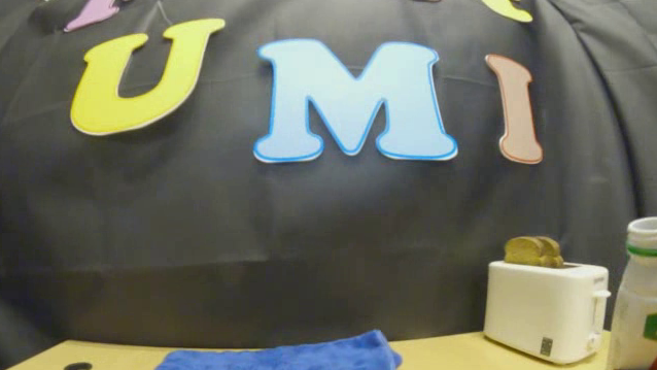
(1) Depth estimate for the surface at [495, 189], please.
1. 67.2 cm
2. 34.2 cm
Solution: 1.
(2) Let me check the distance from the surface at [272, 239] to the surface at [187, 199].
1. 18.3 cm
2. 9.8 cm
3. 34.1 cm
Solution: 1.
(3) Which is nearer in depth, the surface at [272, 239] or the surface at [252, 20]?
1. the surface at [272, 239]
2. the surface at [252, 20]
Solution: 1.
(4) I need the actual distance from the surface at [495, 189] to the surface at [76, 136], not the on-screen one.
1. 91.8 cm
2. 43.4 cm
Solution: 1.
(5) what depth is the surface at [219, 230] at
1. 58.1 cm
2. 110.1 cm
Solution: 1.
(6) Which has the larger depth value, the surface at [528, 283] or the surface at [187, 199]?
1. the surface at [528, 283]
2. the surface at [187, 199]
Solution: 2.
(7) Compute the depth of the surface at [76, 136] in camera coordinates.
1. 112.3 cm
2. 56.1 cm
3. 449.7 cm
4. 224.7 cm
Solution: 2.
